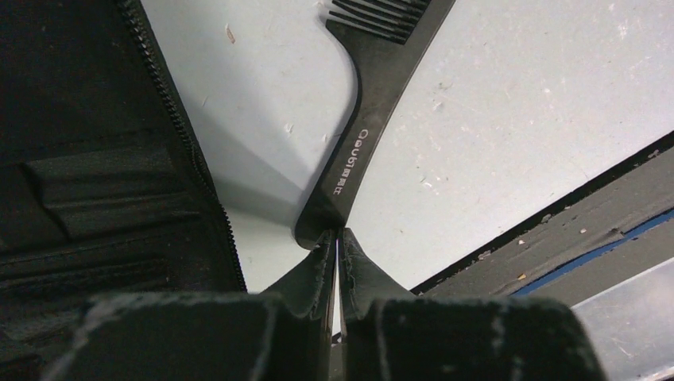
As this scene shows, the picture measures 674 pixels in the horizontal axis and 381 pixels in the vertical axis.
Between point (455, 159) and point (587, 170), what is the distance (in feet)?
0.24

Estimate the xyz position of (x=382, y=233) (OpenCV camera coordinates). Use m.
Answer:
(0.020, 0.020, 0.162)

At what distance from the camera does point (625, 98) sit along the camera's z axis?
137mm

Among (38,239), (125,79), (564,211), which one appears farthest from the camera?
(564,211)

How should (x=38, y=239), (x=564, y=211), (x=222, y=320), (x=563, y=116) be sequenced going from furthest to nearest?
(x=564, y=211) > (x=563, y=116) > (x=38, y=239) > (x=222, y=320)

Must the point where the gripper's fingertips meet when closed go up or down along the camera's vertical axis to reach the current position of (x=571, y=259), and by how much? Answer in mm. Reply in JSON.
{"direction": "down", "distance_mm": 24}

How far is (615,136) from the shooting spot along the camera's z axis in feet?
0.49

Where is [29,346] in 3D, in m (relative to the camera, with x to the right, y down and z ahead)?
(-0.114, 0.057, 0.125)

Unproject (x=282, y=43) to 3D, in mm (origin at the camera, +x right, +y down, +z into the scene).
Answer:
(-16, -43, 98)

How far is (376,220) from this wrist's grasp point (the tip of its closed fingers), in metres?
0.02

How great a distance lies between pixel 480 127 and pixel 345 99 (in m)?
0.06

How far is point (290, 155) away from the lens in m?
0.12

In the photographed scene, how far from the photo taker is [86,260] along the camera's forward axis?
11.8cm

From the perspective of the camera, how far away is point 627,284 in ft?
0.81

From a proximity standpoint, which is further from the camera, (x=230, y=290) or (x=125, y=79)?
(x=230, y=290)

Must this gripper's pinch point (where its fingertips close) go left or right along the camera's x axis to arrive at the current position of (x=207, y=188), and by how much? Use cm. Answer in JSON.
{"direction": "left", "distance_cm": 4.3}

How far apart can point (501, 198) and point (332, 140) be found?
9.2 cm

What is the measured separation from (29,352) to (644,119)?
0.26m

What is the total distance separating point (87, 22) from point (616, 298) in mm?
351

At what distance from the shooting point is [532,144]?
0.471ft

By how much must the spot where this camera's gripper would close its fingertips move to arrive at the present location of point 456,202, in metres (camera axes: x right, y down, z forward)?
(0.056, -0.014, 0.009)

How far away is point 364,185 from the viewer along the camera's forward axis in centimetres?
14.0

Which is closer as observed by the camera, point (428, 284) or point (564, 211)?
point (564, 211)

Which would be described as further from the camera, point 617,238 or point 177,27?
point 617,238

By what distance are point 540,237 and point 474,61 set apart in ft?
0.40

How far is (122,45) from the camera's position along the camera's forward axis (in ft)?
0.28

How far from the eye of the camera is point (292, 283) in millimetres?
84
